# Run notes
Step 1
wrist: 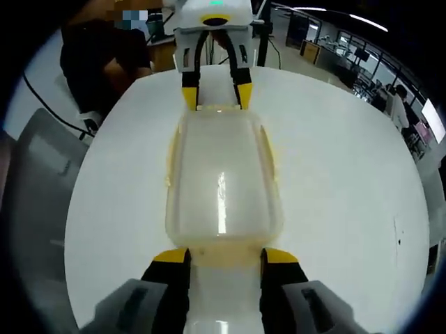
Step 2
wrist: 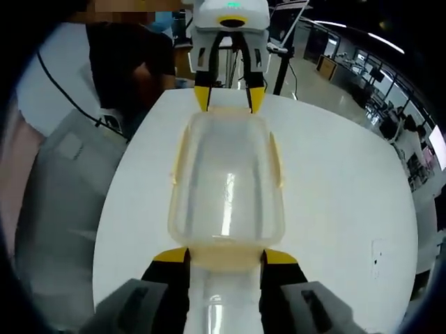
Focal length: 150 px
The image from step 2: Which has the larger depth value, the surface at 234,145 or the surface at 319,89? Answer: The surface at 319,89 is the farther one.
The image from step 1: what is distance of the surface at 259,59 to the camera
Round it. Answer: The surface at 259,59 sits about 48 centimetres away.
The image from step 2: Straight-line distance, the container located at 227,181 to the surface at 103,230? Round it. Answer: Estimated: 24 centimetres.
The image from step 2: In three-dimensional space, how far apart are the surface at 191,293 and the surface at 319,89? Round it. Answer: Close to 355 centimetres.
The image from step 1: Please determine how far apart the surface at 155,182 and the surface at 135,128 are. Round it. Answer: The distance is about 12 centimetres.
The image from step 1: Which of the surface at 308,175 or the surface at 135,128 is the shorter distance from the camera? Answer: The nearer one is the surface at 308,175.
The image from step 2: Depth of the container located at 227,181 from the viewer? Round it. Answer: The camera is 20 centimetres from the container located at 227,181.
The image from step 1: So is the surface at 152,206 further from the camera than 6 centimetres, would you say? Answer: yep
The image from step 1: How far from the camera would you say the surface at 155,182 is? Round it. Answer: 15 centimetres.
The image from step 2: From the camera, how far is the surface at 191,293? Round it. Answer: The camera is 16 centimetres from the surface at 191,293.
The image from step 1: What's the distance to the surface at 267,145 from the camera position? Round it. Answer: The surface at 267,145 sits about 18 centimetres away.
